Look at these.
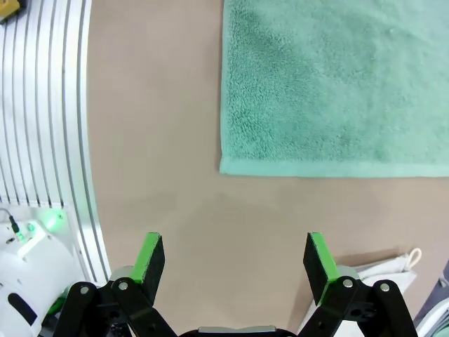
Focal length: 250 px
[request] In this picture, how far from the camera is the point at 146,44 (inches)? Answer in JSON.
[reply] {"value_in": 8.0}
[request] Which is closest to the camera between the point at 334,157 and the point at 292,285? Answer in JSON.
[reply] {"value": "point at 334,157"}
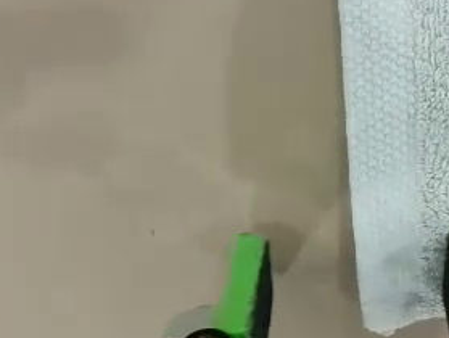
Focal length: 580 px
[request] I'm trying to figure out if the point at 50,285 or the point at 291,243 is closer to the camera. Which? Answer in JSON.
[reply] {"value": "point at 291,243"}
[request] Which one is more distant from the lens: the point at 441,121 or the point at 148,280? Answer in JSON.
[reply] {"value": "point at 148,280"}
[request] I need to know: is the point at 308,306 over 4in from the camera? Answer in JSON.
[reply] {"value": true}
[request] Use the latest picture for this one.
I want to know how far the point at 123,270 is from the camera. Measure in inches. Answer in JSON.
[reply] {"value_in": 7.1}
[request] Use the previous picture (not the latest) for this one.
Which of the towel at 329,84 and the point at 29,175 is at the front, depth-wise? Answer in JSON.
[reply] {"value": "towel at 329,84"}
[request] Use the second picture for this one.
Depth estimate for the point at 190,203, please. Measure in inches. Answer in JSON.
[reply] {"value_in": 6.4}
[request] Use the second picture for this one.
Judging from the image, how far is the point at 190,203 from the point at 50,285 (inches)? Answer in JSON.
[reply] {"value_in": 2.6}
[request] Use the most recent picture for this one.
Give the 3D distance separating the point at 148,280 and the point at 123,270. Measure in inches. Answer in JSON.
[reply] {"value_in": 0.3}
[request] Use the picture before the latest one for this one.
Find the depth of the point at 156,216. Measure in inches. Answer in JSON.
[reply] {"value_in": 10.2}
